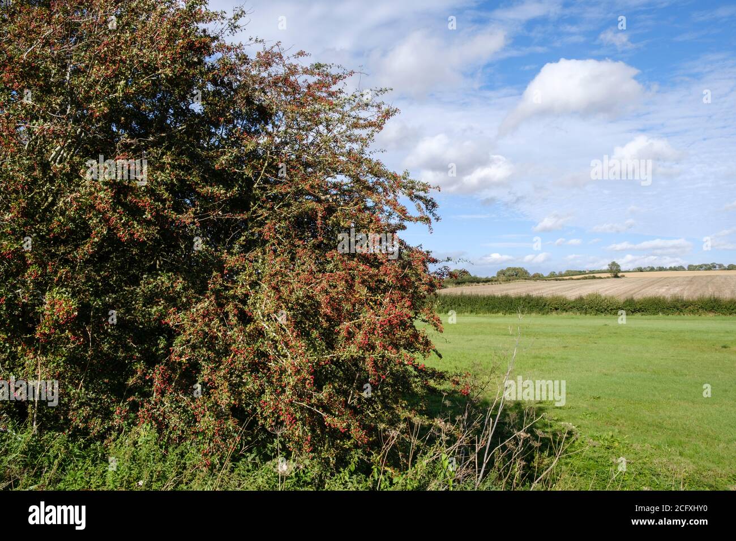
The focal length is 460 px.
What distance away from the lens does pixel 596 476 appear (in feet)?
32.1

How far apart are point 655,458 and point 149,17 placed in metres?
14.3

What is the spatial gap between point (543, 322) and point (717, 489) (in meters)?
38.6

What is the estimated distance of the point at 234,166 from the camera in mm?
8344

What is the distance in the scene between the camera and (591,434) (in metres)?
12.5

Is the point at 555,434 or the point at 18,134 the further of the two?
the point at 555,434

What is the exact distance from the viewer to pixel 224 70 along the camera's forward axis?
29.1 feet

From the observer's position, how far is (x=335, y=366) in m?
7.62

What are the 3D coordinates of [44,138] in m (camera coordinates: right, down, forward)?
(-4.85, -1.98, 6.86)

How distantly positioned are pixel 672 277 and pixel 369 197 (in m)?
81.6

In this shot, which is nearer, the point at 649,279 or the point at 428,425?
the point at 428,425

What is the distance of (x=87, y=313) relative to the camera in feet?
22.3

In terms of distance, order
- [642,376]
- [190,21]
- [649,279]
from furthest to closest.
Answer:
[649,279], [642,376], [190,21]

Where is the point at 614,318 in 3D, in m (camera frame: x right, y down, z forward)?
(26.61, 5.16, 49.31)

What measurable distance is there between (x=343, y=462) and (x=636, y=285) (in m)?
71.8

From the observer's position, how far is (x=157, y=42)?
740 centimetres

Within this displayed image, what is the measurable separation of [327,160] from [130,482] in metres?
6.30

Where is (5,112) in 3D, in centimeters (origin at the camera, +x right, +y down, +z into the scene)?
(-556, -242, 701)

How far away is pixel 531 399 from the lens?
1612cm

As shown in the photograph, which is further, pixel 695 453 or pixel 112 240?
pixel 695 453

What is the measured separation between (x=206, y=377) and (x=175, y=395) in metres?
0.76

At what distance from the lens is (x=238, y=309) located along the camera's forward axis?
744 centimetres

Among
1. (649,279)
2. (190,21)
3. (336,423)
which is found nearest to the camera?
(336,423)
